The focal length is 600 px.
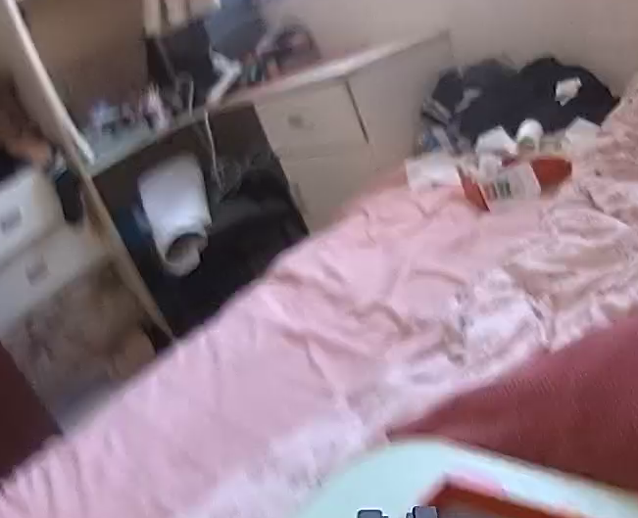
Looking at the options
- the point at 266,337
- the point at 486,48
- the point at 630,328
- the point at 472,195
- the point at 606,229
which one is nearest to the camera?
the point at 630,328

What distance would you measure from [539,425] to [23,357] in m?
1.821

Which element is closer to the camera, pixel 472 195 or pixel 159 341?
pixel 472 195

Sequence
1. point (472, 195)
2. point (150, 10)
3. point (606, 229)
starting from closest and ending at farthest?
point (606, 229) < point (472, 195) < point (150, 10)

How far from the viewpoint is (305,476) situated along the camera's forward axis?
62.8 cm

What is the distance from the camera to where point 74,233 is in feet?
6.108

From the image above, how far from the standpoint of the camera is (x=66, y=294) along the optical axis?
6.176ft

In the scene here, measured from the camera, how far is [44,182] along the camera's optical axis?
69.39 inches

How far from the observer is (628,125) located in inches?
41.69

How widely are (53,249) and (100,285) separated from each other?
21.7 cm

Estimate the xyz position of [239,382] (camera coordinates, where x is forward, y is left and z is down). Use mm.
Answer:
(920, 125, 188)

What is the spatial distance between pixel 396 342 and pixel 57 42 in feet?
6.141

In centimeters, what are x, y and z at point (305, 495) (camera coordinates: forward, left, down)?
(60.1, 1.8, 24.7)

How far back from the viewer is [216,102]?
6.329ft

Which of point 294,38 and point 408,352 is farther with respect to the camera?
point 294,38

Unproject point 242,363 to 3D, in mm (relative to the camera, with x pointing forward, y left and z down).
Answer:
(971, 126, 168)

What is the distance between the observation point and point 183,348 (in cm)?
110.3

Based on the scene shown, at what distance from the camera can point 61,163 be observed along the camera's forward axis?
1.782 meters

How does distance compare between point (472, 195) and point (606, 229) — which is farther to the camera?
point (472, 195)

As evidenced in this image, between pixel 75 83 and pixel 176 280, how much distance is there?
0.910 m

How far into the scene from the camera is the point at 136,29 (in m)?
2.195

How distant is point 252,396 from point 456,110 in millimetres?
939

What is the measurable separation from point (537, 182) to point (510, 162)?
71 millimetres
